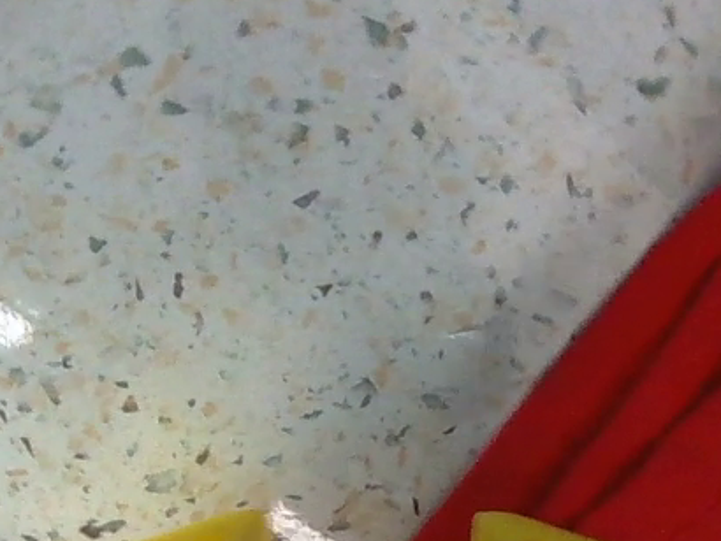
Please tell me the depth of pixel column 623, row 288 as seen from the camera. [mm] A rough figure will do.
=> 96 mm.
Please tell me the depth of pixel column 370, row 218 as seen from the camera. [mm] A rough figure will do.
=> 90 mm.
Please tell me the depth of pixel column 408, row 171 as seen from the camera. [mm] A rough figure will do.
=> 89 mm.
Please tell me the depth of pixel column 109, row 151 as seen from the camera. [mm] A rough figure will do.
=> 85 mm.
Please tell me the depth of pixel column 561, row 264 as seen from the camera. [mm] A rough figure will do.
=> 95 mm.
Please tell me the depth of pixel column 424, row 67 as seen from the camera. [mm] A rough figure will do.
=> 86 mm.
